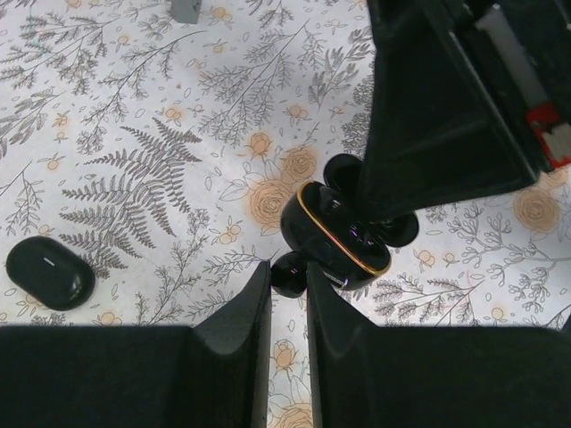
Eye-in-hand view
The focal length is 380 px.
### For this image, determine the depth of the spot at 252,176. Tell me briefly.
The spot at 252,176 sits about 32.3 centimetres away.

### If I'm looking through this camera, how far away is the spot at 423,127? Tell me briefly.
About 13.6 centimetres from the camera.

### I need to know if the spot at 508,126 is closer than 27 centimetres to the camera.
Yes

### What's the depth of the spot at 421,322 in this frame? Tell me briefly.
Roughly 28.7 centimetres from the viewpoint.

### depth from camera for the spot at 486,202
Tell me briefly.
It's about 31.6 centimetres away.

